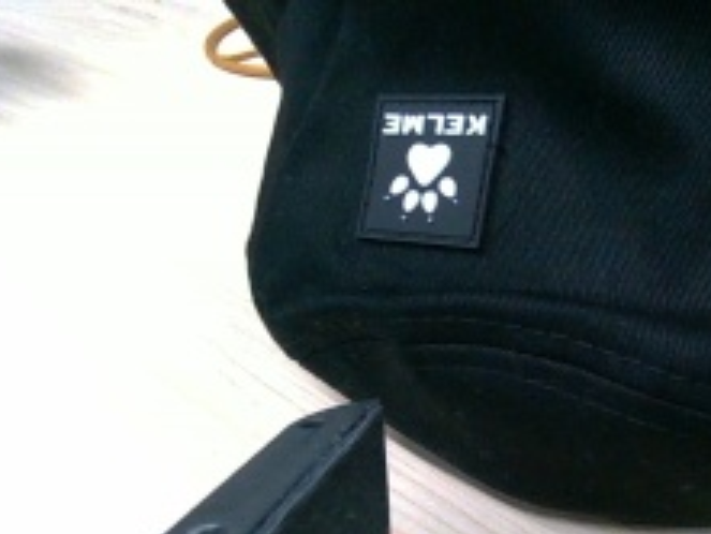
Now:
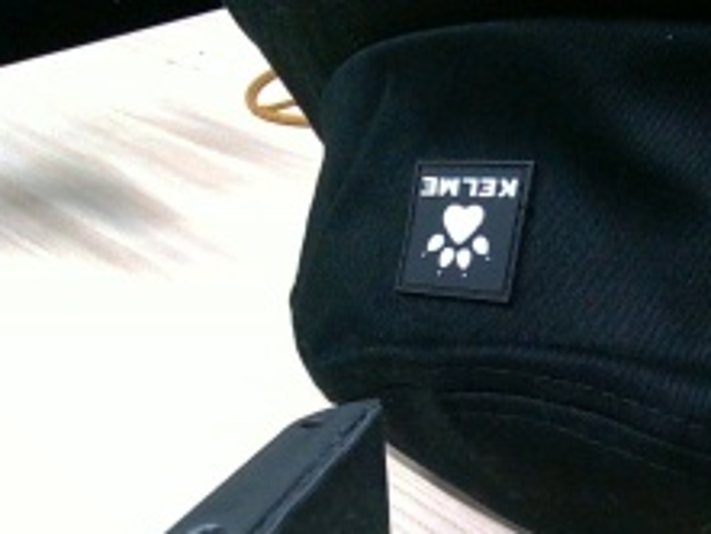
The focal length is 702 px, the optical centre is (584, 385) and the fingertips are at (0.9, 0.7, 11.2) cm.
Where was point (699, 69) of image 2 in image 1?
out of view
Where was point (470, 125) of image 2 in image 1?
[436, 56]
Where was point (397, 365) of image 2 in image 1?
[358, 315]
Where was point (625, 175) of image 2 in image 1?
[603, 110]
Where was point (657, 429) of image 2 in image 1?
[637, 381]
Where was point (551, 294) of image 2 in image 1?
[524, 239]
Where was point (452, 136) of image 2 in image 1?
[415, 69]
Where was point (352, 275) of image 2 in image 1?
[310, 221]
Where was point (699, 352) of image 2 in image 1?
[681, 300]
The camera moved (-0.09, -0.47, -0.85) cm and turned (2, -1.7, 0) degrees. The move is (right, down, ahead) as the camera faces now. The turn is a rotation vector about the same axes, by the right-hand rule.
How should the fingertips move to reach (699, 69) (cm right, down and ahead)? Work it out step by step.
In image 1: out of view, so can't triangulate
Depth by eye ≈ 13.7 cm
Right of the camera = (x - centre x) * depth / focal length = (699 - 584) * 13.7 / 702 = 2.2 cm
Down from the camera = (y - centre y) * depth / focal length = (69 - 385) * 13.7 / 702 = -6.2 cm
Offset = (right, down, depth) - fingertips = (2.2, -6.2, 13.7) - (0.9, 0.7, 11.2) = (1.3, -6.9, 2.5) cm
Is that point where the fingertips would close? no
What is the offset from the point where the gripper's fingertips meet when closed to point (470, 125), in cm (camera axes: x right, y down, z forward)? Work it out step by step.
In image 1: (436, 56)
Lens distortion: small
Corrected for the turn = (436, 56) rotated by (-2, 1.7, 0) degrees = (460, 87)
Shift in y = 87 - 125 = -38 px
Pixels from centre = 87 - 385 = -298 px
Depth = (focal length * move down - pixels from centre * move ahead) / shift = (702 * (-0.47) - (-298) * (-0.85)) / (-38) = (-329.94 - 253.3) / (-38) = -583.24 / (-38) = 15.3 cm
Right of the camera = (x - centre x) * depth / focal length = (470 - 584) * 15.3 / 702 = -2.5 cm
Down from the camera = (y - centre y) * depth / focal length = (125 - 385) * 15.3 / 702 = -5.7 cm
Offset = (right, down, depth) - fingertips = (-2.5, -5.7, 15.3) - (0.9, 0.7, 11.2) = (-3.4, -6.4, 4.1) cm
Is that point where the fingertips would close? no
